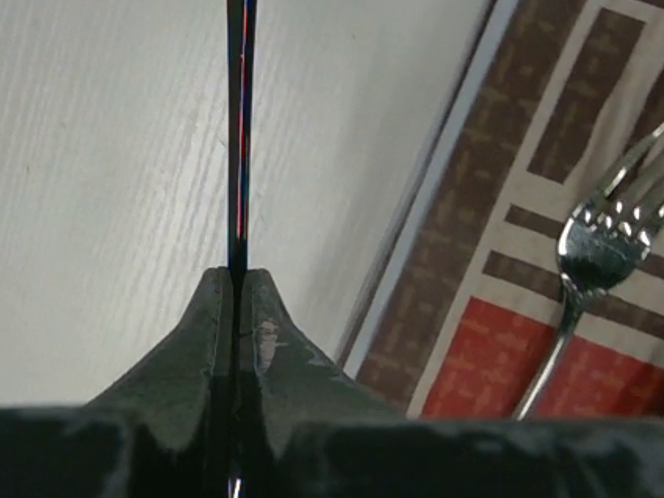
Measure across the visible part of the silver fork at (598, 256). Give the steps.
Actual span ≈ 2.6 cm
Opposite edges: (562, 229), (624, 277)
Span in the image = sqrt((624 - 562)^2 + (277 - 229)^2) = 78 px
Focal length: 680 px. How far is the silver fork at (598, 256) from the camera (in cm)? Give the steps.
Depth = focal length * actual span / span in the image = 680 * 2.6 / 78 = 22.7 cm
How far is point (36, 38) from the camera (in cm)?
24.6
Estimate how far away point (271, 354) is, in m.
0.10
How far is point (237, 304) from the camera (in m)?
0.12
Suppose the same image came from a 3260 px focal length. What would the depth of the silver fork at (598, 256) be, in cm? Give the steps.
Depth = focal length * actual span / span in the image = 3260 * 2.6 / 78 = 108.7 cm
